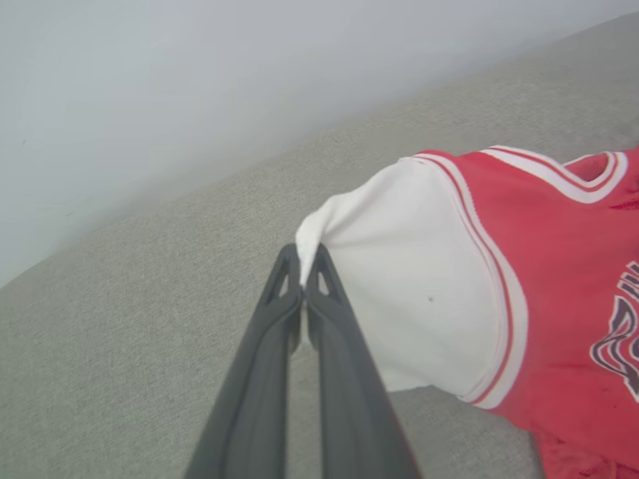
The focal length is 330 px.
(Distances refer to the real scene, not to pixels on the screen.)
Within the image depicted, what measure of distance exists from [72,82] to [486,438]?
55.7cm

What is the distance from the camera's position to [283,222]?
1.052 feet

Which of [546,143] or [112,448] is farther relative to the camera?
[546,143]

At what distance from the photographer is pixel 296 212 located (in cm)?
32.6

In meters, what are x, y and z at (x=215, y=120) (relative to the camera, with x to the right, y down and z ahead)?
(-0.163, -0.186, 0.501)

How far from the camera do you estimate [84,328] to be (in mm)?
294

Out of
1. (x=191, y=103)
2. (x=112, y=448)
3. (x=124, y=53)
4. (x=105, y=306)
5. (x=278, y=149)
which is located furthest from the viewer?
(x=278, y=149)

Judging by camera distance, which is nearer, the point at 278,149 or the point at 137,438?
the point at 137,438

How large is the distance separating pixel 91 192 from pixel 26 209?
0.326 feet

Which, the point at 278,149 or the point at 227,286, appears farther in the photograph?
the point at 278,149

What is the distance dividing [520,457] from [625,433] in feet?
0.190

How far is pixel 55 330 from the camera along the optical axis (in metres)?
0.301

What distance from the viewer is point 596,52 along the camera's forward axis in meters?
0.409

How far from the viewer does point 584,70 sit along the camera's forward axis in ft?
1.272

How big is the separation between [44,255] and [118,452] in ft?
1.664

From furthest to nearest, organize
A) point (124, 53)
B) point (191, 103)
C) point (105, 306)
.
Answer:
1. point (191, 103)
2. point (124, 53)
3. point (105, 306)

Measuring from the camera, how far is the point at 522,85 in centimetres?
38.8

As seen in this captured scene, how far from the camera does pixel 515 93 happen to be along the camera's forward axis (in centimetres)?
38.0

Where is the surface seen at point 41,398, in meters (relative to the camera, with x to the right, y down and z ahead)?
(-0.232, 0.134, 0.264)

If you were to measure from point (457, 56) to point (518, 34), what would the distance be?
5.37 inches

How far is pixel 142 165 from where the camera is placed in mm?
512

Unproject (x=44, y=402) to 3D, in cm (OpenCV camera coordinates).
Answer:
(-22.8, 13.5, 26.2)

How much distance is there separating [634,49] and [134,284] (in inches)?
26.58
